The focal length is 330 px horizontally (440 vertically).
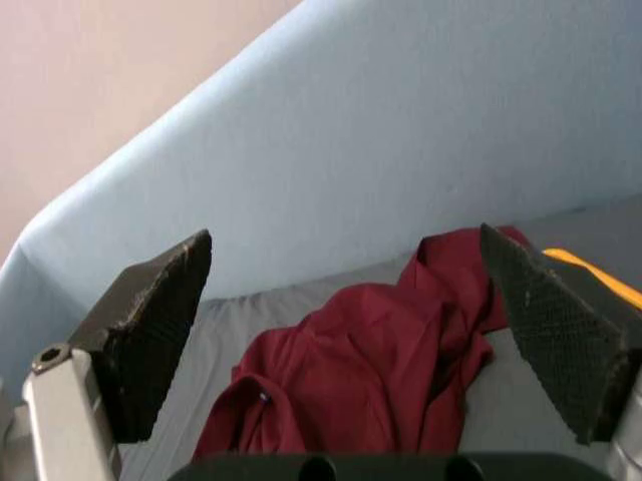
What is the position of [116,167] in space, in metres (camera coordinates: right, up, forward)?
(-0.513, 0.142, 0.826)

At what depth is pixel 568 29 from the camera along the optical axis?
1.320 ft

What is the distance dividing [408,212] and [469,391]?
0.275 m

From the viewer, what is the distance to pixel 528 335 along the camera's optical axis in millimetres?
100

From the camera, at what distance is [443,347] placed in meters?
0.407

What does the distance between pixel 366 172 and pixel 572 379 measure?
0.516m

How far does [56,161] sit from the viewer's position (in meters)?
1.048

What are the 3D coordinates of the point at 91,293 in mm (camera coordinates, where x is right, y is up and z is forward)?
(-809, -137, 1157)

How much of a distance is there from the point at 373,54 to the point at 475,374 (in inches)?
14.30

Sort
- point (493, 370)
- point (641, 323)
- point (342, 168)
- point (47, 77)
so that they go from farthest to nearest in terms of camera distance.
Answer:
point (47, 77)
point (342, 168)
point (493, 370)
point (641, 323)

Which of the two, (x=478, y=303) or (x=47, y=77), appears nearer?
(x=478, y=303)

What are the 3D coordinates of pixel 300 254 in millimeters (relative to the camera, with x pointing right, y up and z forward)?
(-39, -20, 727)

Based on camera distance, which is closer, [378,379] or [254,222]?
[378,379]

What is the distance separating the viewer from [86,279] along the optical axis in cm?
111.6

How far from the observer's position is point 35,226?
42.66 inches

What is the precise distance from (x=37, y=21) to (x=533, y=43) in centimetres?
107.1

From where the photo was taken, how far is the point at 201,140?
679 millimetres

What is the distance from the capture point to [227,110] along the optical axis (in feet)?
2.034

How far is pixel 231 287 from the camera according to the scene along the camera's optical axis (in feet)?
2.851

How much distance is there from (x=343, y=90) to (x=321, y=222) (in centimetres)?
21.0

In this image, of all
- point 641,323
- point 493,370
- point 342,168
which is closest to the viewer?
point 641,323

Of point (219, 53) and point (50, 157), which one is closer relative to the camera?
point (219, 53)

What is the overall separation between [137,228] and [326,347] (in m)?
0.666
